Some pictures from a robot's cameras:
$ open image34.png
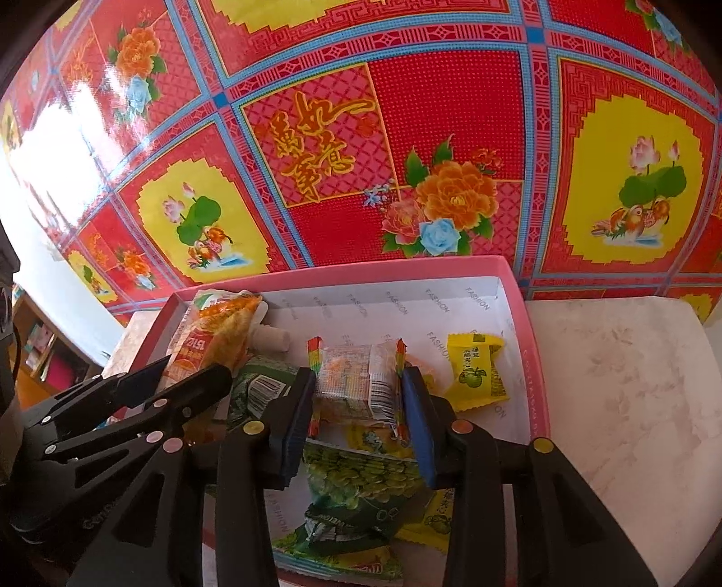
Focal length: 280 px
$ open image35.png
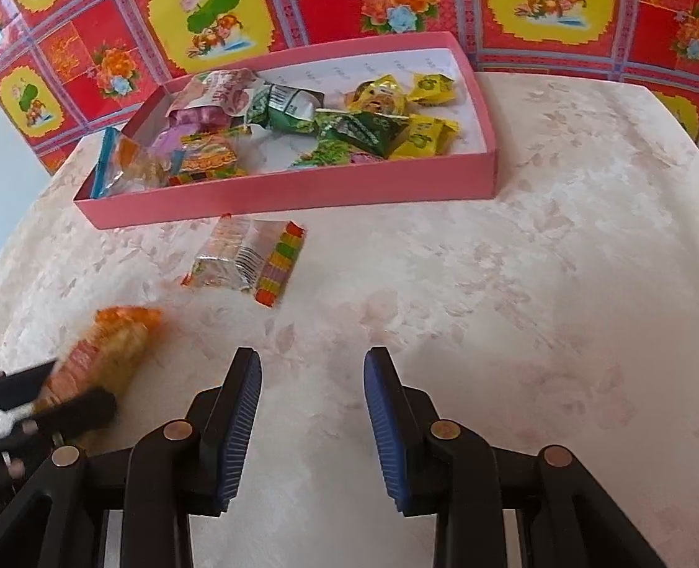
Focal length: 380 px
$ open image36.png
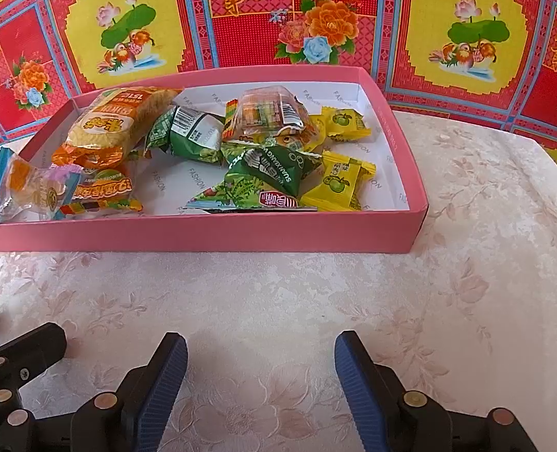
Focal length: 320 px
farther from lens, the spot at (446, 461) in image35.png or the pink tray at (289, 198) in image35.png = pink tray at (289, 198) in image35.png
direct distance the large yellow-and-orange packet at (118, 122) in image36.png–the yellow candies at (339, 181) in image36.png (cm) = 13.5
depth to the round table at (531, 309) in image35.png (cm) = 15.4
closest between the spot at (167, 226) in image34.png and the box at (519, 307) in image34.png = box at (519, 307) in image34.png
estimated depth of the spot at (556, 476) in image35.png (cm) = 6.4
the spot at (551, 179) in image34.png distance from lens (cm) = 10.3
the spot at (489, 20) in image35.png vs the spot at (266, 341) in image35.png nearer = spot at (266, 341) in image35.png
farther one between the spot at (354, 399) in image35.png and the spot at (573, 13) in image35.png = spot at (573, 13) in image35.png
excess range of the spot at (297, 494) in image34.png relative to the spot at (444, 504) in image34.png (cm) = 3.1
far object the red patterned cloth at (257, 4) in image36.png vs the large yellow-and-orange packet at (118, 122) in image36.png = red patterned cloth
